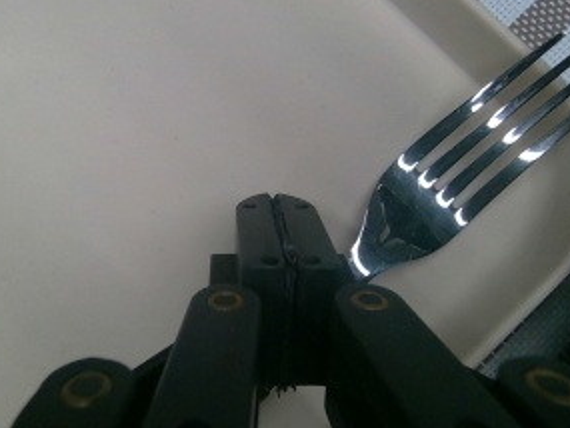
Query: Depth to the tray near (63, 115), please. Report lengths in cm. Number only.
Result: 11.4
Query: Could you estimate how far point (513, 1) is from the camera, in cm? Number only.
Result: 13.2
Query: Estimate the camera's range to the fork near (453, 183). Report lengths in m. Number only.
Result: 0.120
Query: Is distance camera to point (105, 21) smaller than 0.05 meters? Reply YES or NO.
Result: NO
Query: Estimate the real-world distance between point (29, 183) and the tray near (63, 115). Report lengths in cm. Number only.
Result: 2.1
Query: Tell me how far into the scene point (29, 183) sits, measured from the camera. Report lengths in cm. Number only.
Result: 11.2
